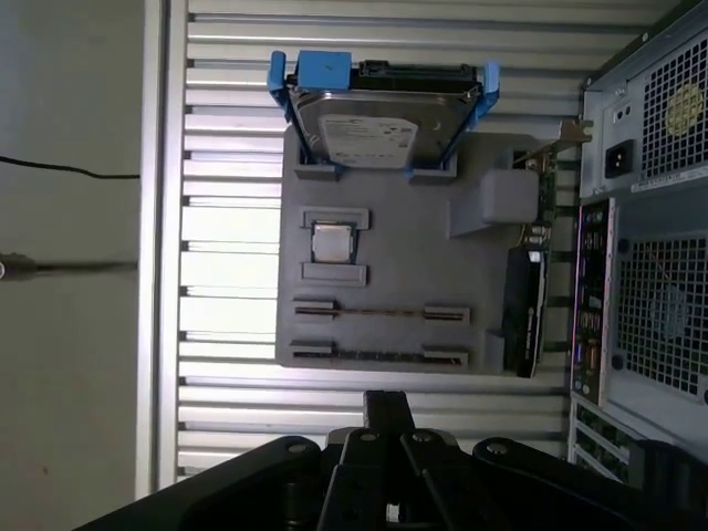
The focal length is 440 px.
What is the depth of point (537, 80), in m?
0.374
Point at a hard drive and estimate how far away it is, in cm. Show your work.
Location: (379, 115)
Opposite edges: (280, 105), (479, 119)
Size in the image = √((479 − 280)² + (119 − 105)²) = 199 px
Actual size ≈ 11.2 cm
Depth = focal length × actual size ÷ size in the image = 440 × 11.2 ÷ 199 = 24.8 cm
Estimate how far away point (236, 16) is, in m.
0.377
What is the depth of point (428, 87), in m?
0.222
